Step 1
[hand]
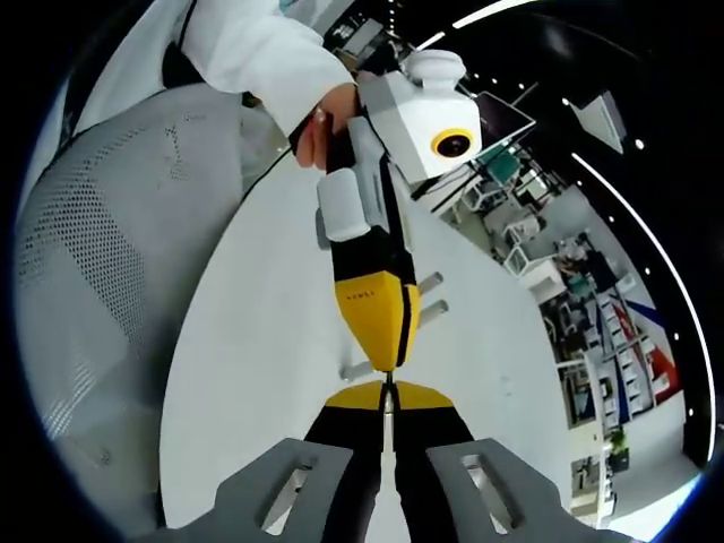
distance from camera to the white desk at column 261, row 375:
19.7 cm
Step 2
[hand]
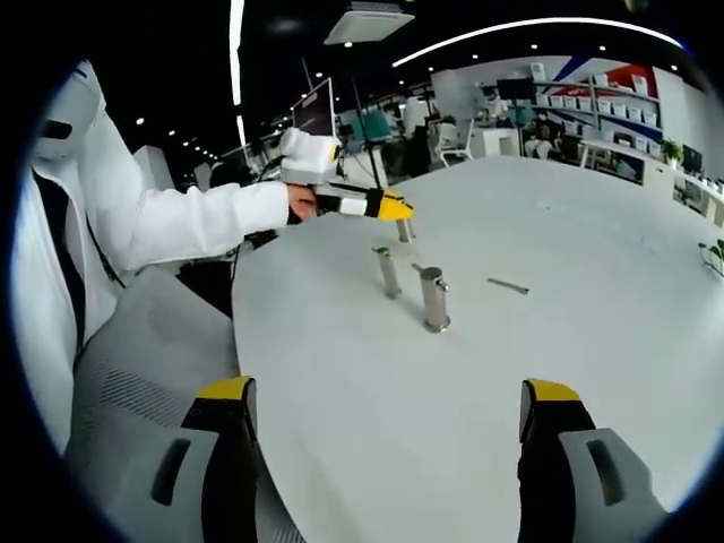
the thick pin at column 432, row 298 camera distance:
20.7 cm
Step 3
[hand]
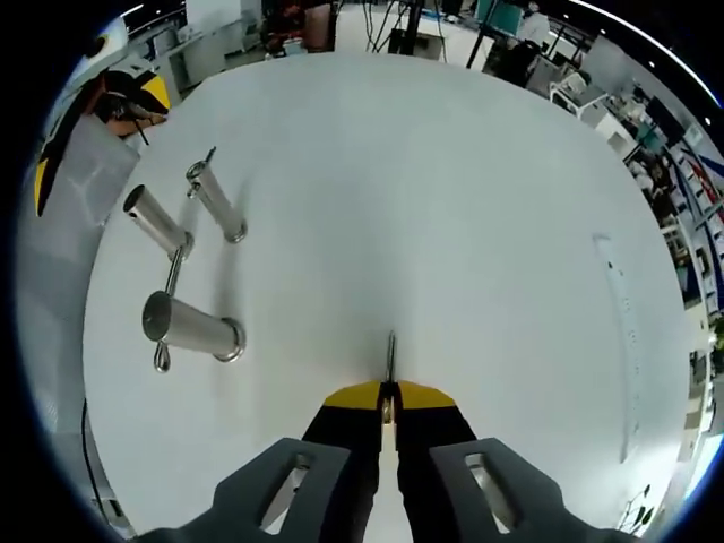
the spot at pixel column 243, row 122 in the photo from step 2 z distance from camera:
336.7 cm
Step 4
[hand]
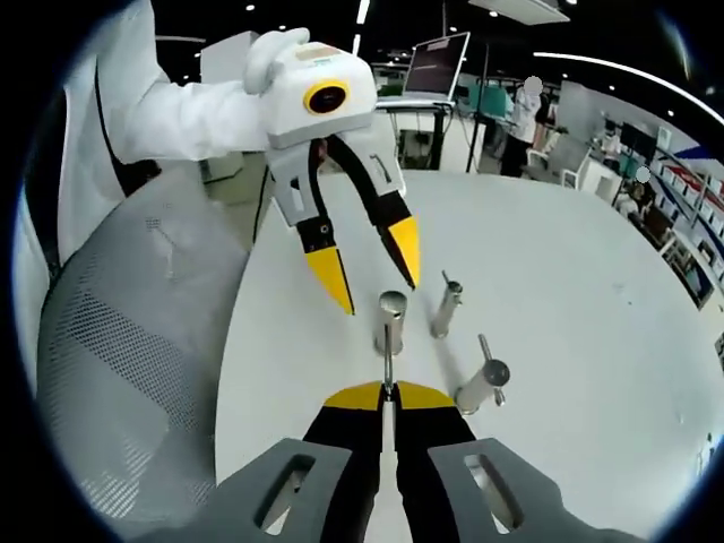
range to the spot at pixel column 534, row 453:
12.5 cm
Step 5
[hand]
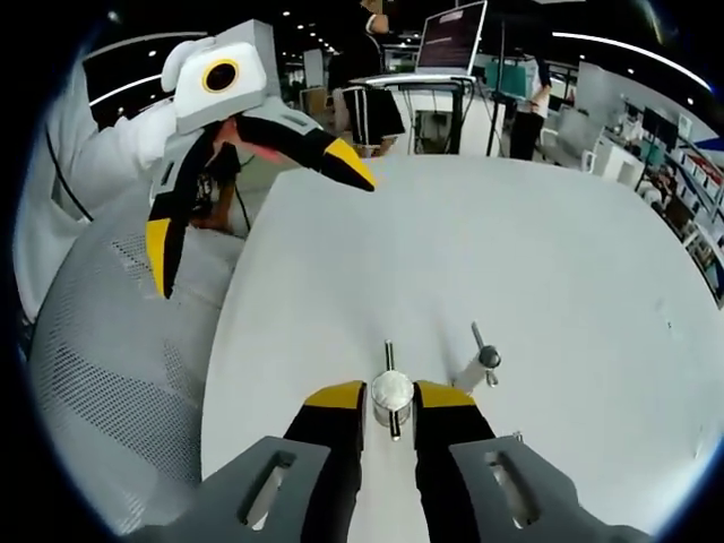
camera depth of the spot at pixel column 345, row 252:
25.7 cm
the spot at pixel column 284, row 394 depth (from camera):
15.7 cm
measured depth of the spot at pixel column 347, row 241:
26.9 cm
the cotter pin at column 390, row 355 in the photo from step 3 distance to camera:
12.6 cm
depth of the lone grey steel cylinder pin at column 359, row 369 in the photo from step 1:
24.5 cm
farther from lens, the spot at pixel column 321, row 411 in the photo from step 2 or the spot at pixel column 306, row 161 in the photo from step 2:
the spot at pixel column 306, row 161 in the photo from step 2
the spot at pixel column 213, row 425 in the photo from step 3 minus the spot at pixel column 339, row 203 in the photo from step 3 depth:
-6.4 cm
